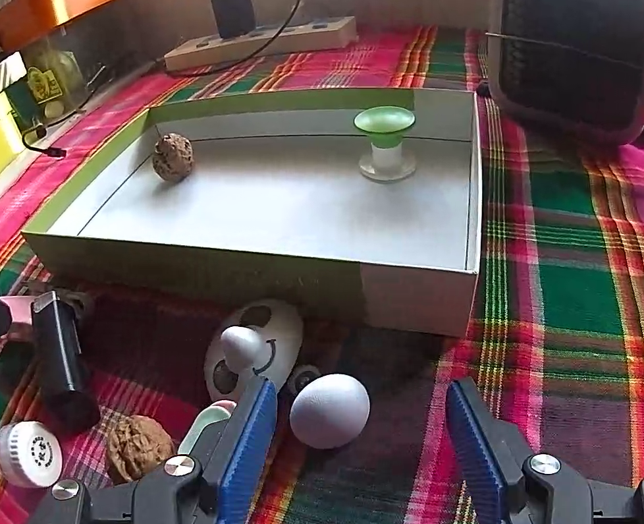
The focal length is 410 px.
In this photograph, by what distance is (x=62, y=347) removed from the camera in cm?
14.3

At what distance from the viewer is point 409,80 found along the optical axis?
321 mm

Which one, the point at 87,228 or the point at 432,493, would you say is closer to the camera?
the point at 432,493

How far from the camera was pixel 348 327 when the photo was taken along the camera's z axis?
157mm

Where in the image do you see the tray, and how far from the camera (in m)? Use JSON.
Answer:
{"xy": [255, 265], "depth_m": 0.146}

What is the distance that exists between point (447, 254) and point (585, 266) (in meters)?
0.066

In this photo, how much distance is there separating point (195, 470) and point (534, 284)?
0.147m

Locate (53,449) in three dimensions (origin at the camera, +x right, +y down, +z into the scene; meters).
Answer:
(-0.114, 0.074, 0.128)

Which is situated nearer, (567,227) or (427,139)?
(567,227)

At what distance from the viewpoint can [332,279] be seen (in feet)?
0.457

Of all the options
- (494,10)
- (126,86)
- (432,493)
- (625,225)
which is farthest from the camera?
(126,86)

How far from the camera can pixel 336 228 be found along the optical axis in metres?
0.199

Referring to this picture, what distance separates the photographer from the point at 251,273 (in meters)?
0.150

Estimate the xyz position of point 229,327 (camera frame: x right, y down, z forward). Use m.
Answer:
(-0.032, 0.022, 0.136)

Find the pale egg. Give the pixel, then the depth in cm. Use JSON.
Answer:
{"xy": [329, 410], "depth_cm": 11.3}

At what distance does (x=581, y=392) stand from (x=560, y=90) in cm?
19.1

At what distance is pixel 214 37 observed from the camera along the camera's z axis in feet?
1.632

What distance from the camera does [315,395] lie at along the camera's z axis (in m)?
0.115

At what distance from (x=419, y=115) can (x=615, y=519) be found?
23.0 centimetres
